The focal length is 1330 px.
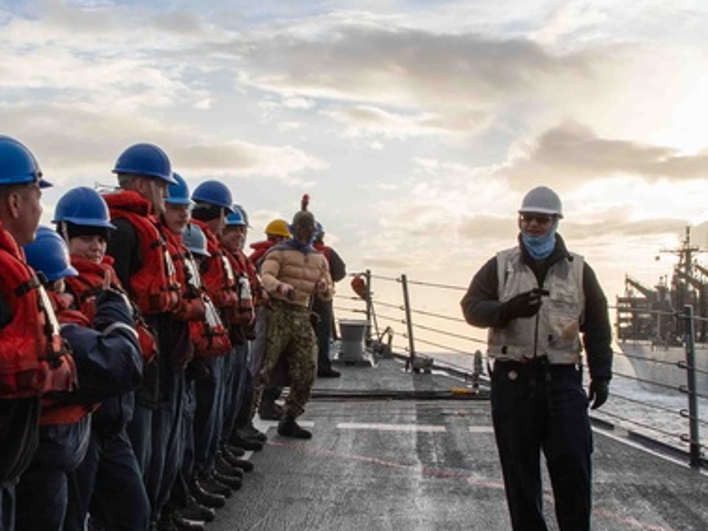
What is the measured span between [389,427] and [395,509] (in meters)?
4.40

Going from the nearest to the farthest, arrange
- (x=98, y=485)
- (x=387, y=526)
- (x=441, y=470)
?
1. (x=98, y=485)
2. (x=387, y=526)
3. (x=441, y=470)

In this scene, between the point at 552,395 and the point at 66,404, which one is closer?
the point at 66,404

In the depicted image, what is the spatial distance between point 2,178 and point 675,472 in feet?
24.8

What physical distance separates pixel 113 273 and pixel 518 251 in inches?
112

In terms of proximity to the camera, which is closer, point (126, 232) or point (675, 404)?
point (126, 232)

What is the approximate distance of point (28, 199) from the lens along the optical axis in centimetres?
410

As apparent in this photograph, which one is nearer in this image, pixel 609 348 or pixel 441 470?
pixel 609 348

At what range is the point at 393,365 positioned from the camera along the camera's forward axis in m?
22.0

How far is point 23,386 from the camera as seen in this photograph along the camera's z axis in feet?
12.0

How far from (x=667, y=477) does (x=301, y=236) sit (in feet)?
11.7

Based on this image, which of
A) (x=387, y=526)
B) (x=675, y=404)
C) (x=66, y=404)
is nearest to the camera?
(x=66, y=404)

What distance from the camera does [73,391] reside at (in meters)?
4.32

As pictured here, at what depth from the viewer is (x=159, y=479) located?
6499 mm

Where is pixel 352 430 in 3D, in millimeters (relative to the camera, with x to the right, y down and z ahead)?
(-21, 1604, 12790)

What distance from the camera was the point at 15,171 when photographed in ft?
13.3

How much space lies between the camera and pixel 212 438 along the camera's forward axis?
8348mm

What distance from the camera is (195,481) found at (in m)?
8.49

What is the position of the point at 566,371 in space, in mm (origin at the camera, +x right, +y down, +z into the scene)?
(1137, 573, 7208)

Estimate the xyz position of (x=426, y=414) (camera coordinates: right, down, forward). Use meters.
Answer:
(0.77, 1.60, 14.22)

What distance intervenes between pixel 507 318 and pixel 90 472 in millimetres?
2807

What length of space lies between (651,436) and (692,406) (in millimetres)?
1873

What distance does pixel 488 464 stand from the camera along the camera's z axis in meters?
10.7
